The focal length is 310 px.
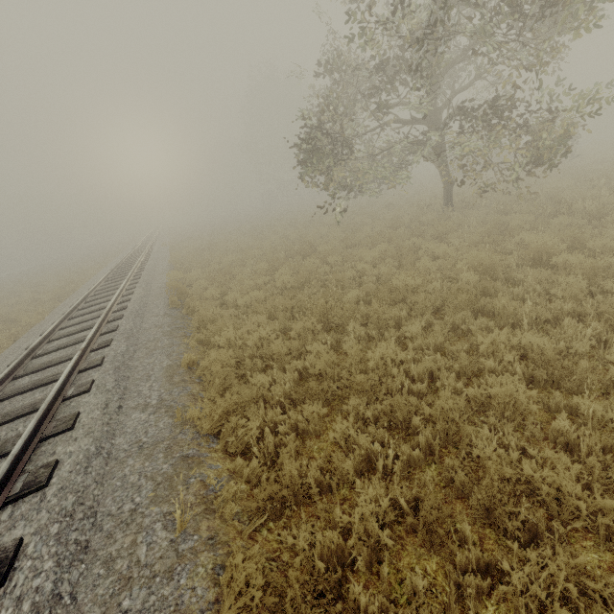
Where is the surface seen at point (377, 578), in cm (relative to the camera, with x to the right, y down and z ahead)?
(61, 236, 267)

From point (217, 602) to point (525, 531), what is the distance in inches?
105

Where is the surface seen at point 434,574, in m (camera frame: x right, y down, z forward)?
(1.08, 2.27, 2.61)

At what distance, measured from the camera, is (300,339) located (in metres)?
6.60

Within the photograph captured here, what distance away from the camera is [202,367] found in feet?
19.4

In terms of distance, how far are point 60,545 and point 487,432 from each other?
14.7ft

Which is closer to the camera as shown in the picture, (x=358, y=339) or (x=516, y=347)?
(x=516, y=347)

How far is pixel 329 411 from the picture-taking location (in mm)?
4680

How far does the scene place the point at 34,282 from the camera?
25.8m

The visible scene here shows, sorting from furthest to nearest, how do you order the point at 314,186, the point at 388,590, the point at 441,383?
the point at 314,186 → the point at 441,383 → the point at 388,590

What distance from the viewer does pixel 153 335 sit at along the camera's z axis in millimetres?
7832

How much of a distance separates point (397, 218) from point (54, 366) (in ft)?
49.6

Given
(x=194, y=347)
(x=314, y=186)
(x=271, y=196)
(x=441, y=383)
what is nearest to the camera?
(x=441, y=383)

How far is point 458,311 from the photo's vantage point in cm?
603

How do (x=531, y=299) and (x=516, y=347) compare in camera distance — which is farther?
(x=531, y=299)

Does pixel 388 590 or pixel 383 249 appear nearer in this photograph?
pixel 388 590

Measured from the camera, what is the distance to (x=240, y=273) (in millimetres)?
11578

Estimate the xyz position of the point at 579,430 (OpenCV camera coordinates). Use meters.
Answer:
(2.88, 1.30, 3.24)

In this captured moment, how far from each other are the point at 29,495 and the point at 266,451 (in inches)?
107

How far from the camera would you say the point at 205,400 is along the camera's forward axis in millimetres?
4340

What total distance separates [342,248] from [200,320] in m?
6.41

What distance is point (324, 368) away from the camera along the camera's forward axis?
502 centimetres

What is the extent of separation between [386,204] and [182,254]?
47.0 feet
